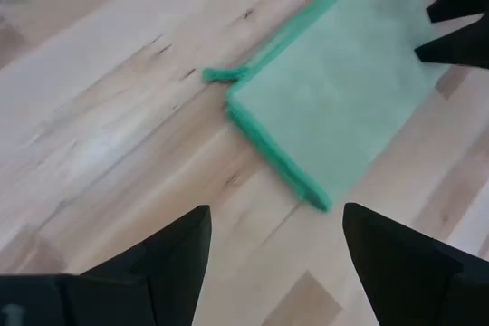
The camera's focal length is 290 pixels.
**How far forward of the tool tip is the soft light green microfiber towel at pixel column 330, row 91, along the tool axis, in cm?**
16.9 centimeters forward.

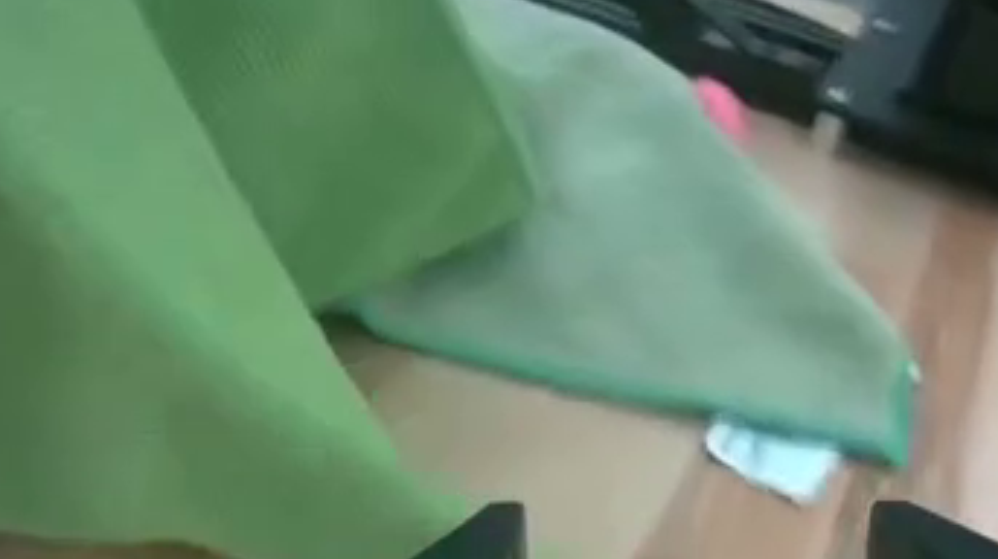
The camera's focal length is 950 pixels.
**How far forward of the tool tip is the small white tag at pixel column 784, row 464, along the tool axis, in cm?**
14.9 centimeters forward.

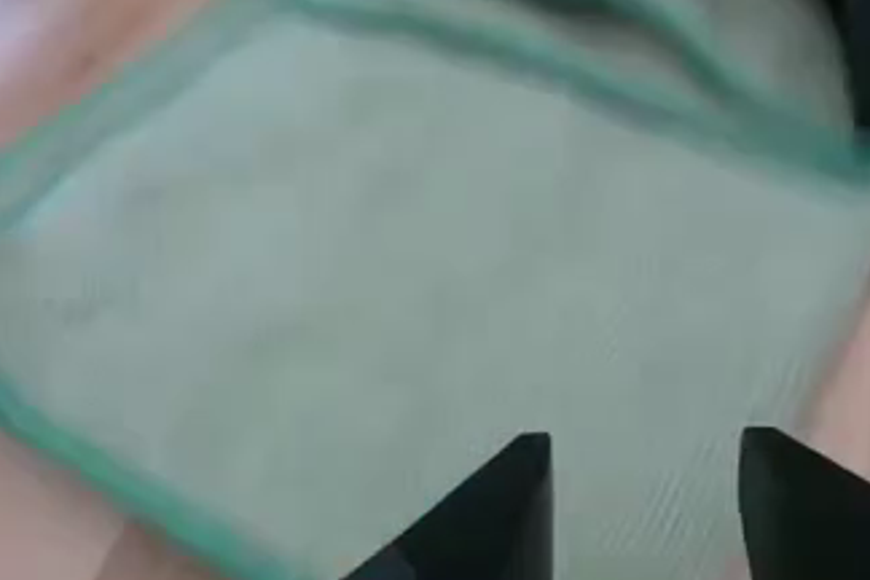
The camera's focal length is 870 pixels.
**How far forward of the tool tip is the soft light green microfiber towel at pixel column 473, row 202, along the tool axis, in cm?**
11.2 centimeters forward.

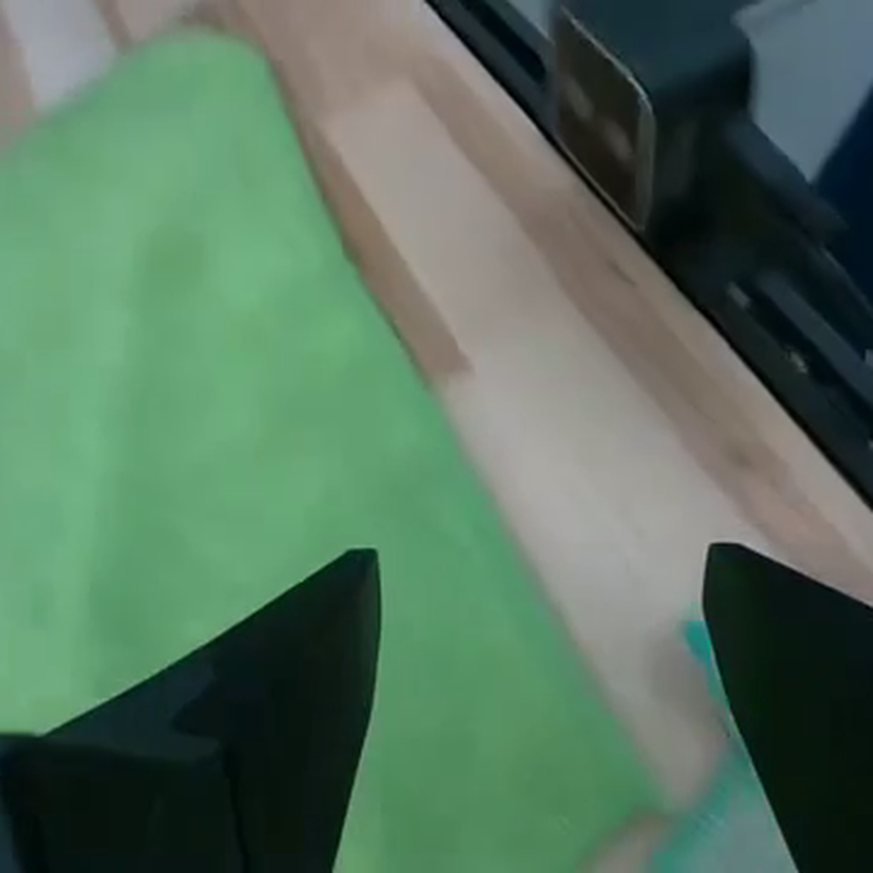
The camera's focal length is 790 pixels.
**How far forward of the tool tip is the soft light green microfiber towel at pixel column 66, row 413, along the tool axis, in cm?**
12.2 centimeters forward.

